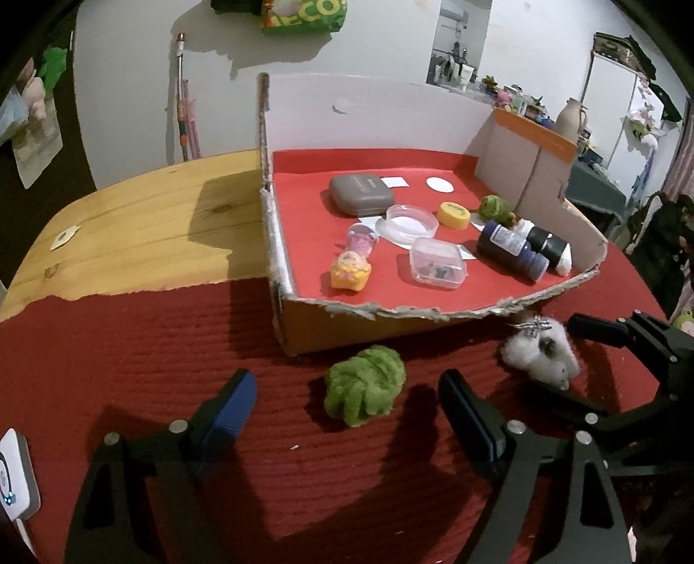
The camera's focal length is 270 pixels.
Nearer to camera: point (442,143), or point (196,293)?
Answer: point (196,293)
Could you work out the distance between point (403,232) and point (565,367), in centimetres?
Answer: 14.5
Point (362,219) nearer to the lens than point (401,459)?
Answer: No.
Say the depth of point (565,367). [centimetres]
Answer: 11.0
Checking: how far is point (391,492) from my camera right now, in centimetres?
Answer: 9.0
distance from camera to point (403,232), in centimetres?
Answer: 18.9
